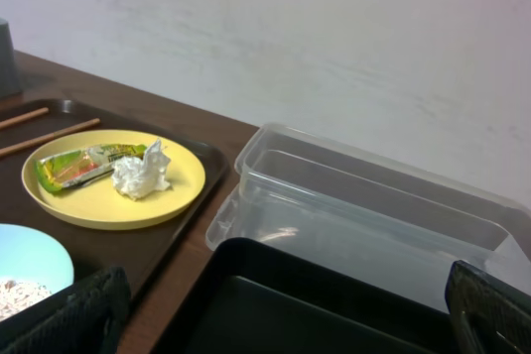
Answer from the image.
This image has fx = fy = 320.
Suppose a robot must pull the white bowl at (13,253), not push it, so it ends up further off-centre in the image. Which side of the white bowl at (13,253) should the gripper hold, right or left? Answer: Left
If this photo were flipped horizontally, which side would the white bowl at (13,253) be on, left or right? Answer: Right
